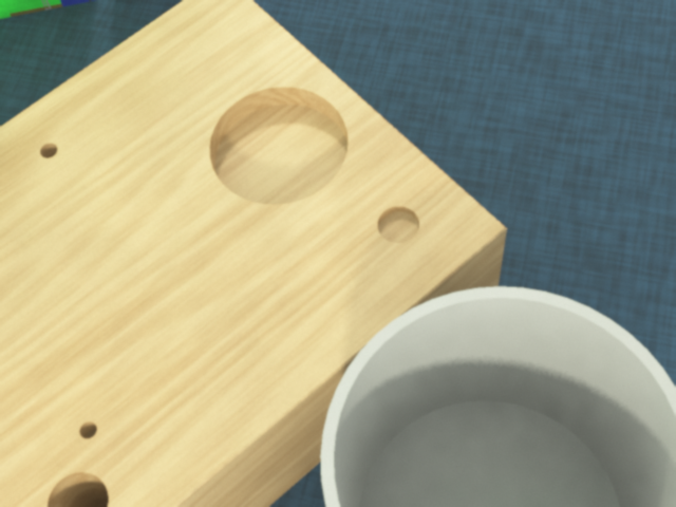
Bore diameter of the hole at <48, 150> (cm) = 0.6
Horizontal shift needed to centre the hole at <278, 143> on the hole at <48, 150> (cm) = 7.1
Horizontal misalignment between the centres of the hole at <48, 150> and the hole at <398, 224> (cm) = 11.0
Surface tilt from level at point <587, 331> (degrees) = 90
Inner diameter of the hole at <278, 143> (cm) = 4.2
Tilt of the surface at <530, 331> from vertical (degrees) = 1
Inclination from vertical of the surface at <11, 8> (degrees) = 0
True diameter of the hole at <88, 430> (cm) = 0.5
